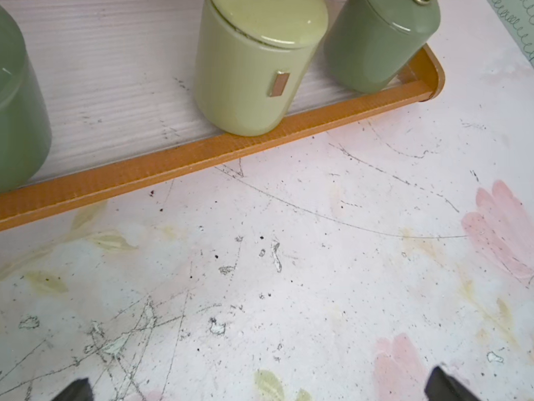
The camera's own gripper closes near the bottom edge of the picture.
fingertip plane to the bottom green canister at column 388, row 20 (cm): 23.6
sideways and up-down fingertip shift to the bottom green canister at column 388, row 20 (cm; count left and up as positive): [-9.7, 8.5]
